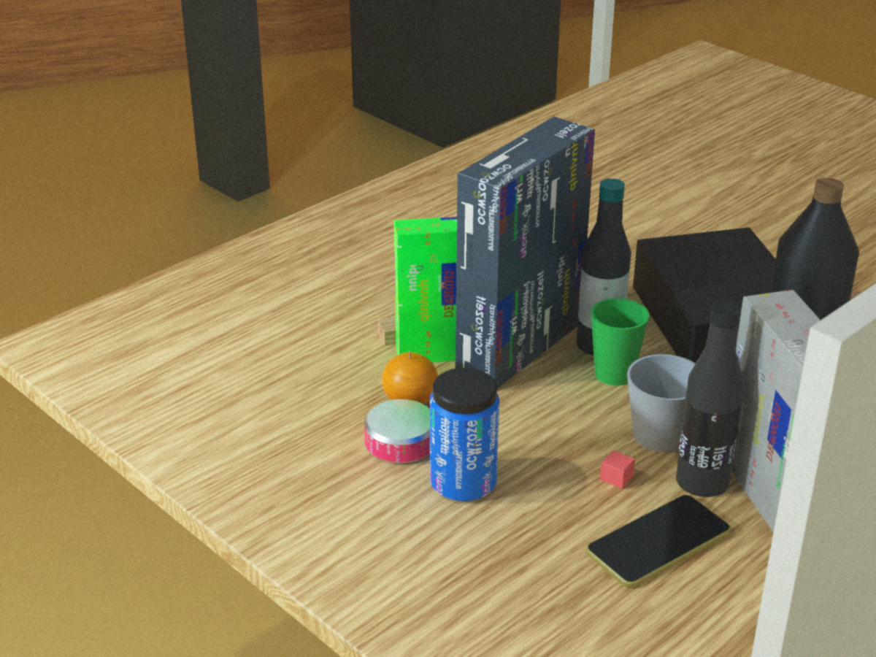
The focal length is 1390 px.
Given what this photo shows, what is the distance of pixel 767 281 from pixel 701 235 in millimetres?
135

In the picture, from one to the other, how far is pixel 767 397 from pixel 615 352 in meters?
0.26

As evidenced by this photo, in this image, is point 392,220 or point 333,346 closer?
point 333,346

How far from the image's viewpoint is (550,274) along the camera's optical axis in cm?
172.5

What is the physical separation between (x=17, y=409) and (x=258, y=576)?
154.5cm

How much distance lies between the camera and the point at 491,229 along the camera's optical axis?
159.4 centimetres

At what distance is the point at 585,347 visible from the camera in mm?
1780

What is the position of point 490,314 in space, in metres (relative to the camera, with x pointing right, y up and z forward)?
(0.063, 0.016, 1.657)

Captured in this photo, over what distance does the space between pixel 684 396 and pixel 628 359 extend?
94 millimetres

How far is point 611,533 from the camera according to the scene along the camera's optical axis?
1486 mm

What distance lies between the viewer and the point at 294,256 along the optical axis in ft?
6.51

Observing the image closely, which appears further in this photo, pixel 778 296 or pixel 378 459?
pixel 378 459

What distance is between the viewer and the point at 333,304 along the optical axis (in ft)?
6.16

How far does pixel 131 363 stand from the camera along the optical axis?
1762 mm

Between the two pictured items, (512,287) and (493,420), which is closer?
(493,420)

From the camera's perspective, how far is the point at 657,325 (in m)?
1.84

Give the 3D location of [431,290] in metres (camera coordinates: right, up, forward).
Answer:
(-0.008, 0.047, 1.705)
